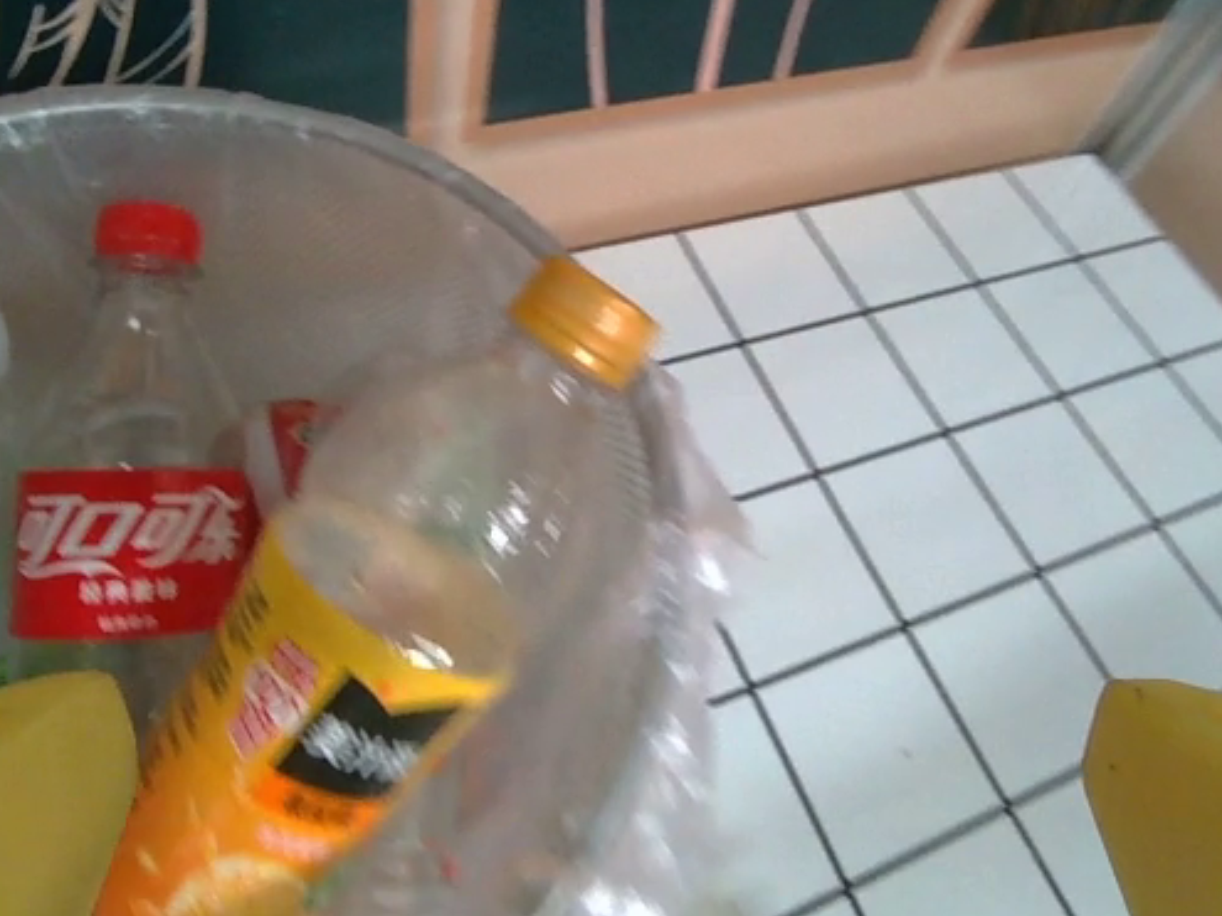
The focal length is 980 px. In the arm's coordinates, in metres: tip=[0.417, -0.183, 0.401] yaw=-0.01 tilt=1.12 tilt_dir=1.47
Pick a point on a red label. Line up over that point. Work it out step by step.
Red label: at (132, 554)
Where the gripper would land: (485, 909)
Error right in the picture ≈ -0.097 m
Error up in the picture ≈ 0.088 m
Picture right, in the arm's axes = (cos(yaw), sin(yaw)) = (cos(-0.01), sin(-0.01)) = (1.000, -0.010)
Picture up, in the arm's axes = (-sin(yaw), cos(yaw)) = (0.010, 1.000)
Move = error right × picture right + error up × picture up = -0.097 × (1.000, -0.010) + 0.088 × (0.010, 1.000) = (-0.096, 0.089) m
Target = tip + move = (0.417, -0.183) + (-0.096, 0.089) = (0.321, -0.094) m
Length of the move = √((-0.096)² + 0.089²) = 0.131 m
Lined up to begin with (within 0.02 m)? 0.131 ≥ 0.02, so no
